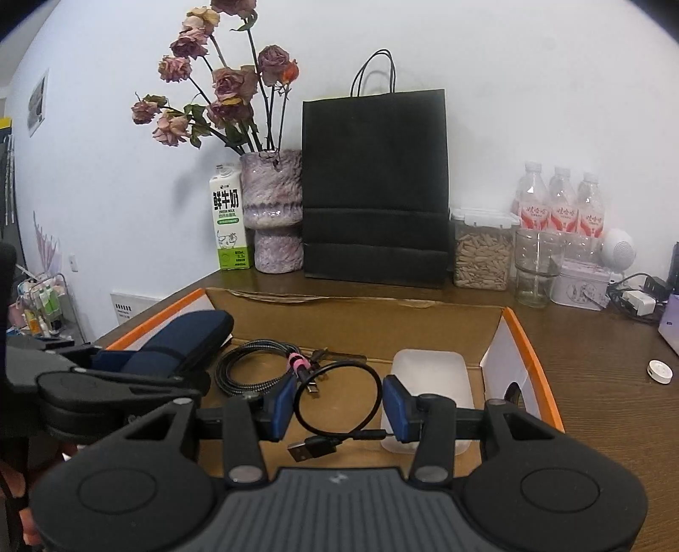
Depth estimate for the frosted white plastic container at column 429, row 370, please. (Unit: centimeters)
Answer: 23.6 cm
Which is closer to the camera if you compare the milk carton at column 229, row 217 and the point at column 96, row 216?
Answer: the milk carton at column 229, row 217
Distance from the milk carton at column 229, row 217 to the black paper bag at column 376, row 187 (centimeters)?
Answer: 32.1 cm
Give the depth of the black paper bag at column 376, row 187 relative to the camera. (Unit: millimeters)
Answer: 491 mm
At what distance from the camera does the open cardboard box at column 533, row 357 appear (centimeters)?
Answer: 18.8 cm
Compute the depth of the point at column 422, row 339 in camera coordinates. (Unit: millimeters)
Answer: 299 mm
